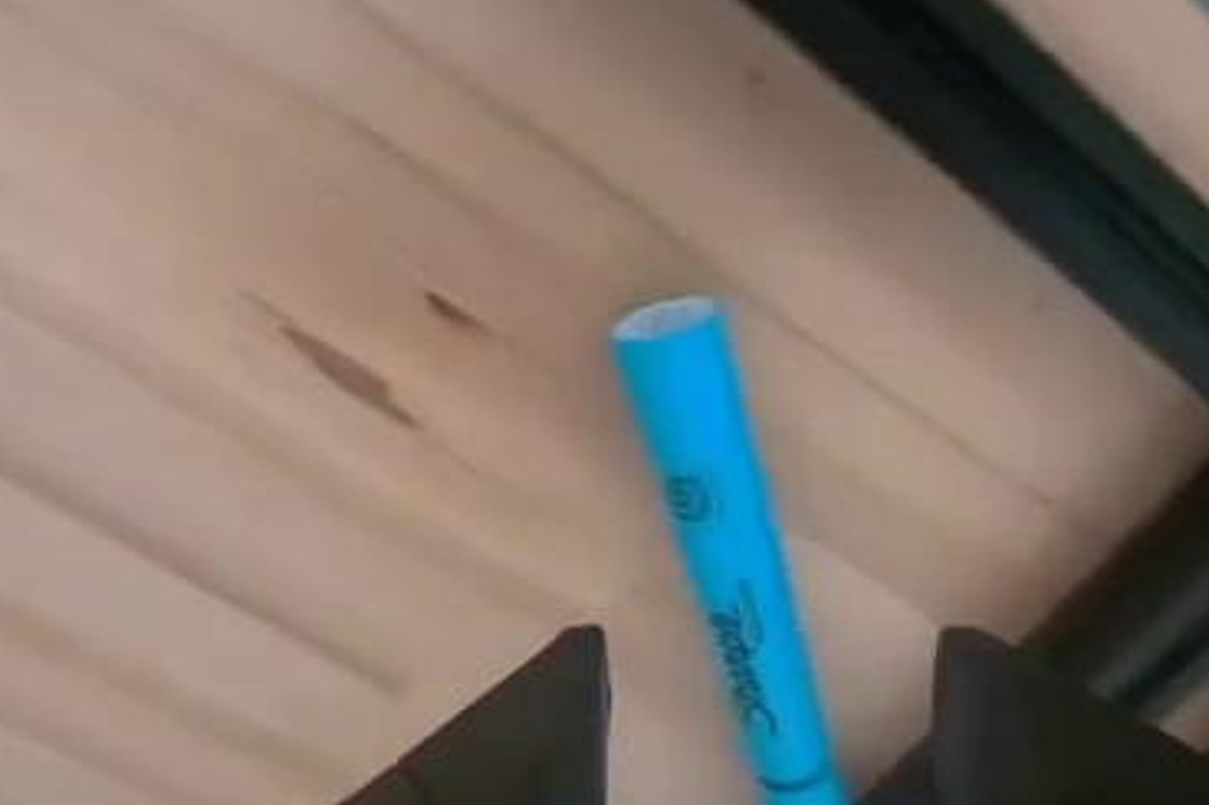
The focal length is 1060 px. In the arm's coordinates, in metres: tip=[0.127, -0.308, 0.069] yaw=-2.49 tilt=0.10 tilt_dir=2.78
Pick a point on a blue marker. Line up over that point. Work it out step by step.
Blue marker: pixel (668, 343)
Where the gripper would land: (722, 441)
Gap right in the image ~ -0.008 m
Gap up in the image ~ 0.015 m
Image right, in the arm's axes = (cos(yaw), sin(yaw)) = (cos(-2.49), sin(-2.49)) = (-0.795, -0.606)
Image up, in the arm's axes = (-sin(yaw), cos(yaw)) = (0.606, -0.795)
Move = gap right * image right + gap up * image up = -0.008 * (-0.795, -0.606) + 0.015 * (0.606, -0.795) = (0.015, -0.007) m
Target = tip + move = (0.127, -0.308) + (0.015, -0.007) = (0.142, -0.315) m
Distance to move = sqrt(0.015**2 + (-0.007)**2) = 0.017 m
Lined up to begin with (within 0.02 m)? 0.017 < 0.02, so yes
